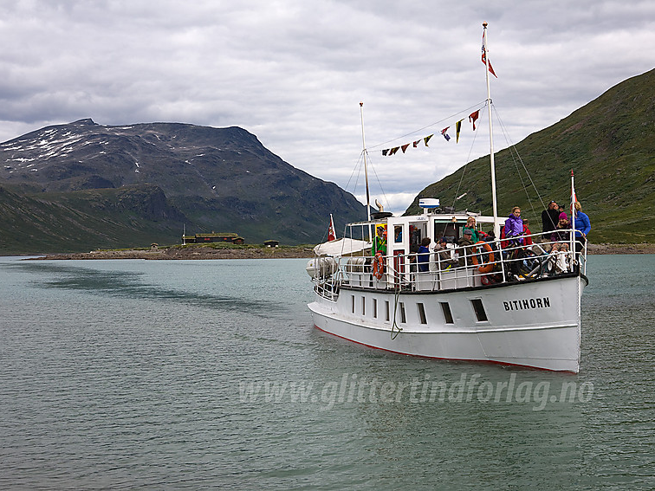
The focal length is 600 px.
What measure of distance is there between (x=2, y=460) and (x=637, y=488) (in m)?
16.4

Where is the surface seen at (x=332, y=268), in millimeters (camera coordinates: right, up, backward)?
(307, -1498, -38501)

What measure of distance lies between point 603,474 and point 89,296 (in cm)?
6458

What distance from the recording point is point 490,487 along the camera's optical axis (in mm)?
14265

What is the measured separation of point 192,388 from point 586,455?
15.0m

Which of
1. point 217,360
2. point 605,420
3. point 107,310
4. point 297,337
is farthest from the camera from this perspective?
point 107,310

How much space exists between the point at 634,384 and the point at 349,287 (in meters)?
14.9

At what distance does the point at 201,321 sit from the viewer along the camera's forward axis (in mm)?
45747

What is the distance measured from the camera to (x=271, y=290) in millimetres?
72512

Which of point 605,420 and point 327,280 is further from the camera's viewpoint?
point 327,280

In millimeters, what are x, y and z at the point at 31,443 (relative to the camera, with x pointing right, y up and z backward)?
(-8774, -5890, -18088)

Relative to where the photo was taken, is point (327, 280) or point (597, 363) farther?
point (327, 280)

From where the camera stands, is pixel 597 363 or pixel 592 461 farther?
pixel 597 363

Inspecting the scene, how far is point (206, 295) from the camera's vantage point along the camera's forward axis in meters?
68.3

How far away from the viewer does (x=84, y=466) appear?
16185 millimetres

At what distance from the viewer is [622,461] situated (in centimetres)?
1528

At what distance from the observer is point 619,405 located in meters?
19.7

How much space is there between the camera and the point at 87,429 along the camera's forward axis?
19317mm

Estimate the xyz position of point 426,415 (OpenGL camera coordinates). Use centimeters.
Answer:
(325, -557, -1974)

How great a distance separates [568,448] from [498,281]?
8038 millimetres

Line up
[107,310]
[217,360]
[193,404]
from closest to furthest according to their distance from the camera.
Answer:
[193,404] → [217,360] → [107,310]

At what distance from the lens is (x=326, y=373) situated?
26.2 meters

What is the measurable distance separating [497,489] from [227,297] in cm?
5320
